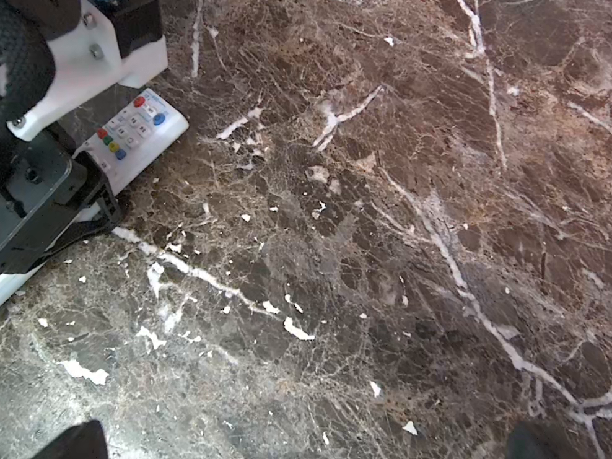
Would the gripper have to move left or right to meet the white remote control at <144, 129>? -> Left.
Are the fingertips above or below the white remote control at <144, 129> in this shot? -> Below.
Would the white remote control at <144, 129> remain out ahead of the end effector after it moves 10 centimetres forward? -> Yes.
